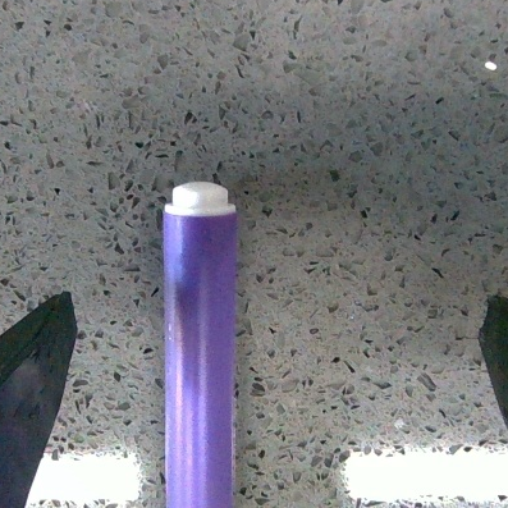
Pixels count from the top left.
Can you confirm the jaws are lined up with the purple pen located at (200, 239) to within 4.3 centimeters?
A. No
B. Yes

B

how far in front of the tool tip is the purple pen, along the approach
Report lengths in cm.

1.0 centimeters

